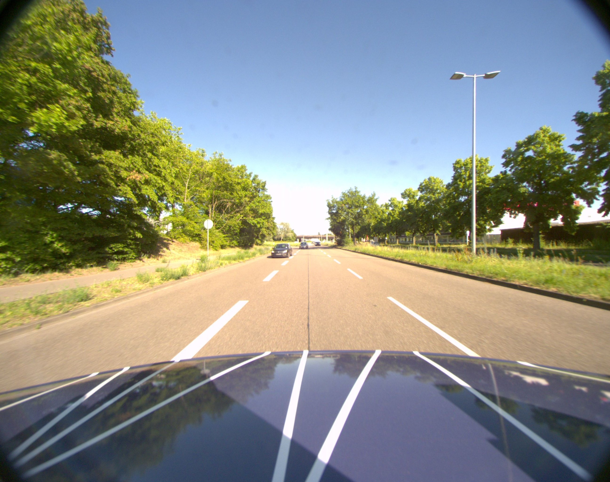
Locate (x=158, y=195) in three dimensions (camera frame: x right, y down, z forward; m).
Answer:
(-8.57, -2.79, 12.44)

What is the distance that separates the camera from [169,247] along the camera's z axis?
18608 millimetres

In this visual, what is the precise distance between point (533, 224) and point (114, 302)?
1517 inches

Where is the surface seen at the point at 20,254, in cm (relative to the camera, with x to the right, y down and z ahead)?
(-967, 39, 726)

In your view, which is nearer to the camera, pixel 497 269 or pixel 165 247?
pixel 497 269

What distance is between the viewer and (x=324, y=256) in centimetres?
2279

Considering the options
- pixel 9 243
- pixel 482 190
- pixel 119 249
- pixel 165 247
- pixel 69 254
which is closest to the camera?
pixel 9 243

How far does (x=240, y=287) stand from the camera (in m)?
8.07

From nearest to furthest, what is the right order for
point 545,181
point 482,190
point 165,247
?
1. point 165,247
2. point 545,181
3. point 482,190

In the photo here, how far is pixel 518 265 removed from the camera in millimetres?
9075

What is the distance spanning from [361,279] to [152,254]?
1489 centimetres

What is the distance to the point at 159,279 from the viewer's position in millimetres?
7953

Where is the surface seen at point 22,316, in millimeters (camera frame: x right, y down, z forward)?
(-6138, 1575, 4626)

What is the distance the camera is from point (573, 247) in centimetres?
2842

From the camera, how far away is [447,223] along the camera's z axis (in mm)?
42500

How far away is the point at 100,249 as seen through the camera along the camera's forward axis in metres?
11.1

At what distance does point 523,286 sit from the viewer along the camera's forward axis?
6344 mm

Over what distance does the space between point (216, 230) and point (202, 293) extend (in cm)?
1947

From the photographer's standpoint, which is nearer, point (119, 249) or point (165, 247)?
point (119, 249)

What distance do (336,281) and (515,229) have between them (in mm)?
44836

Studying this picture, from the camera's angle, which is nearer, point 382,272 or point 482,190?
point 382,272

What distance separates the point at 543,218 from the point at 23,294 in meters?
41.4

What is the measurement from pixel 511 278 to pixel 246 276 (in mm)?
10385
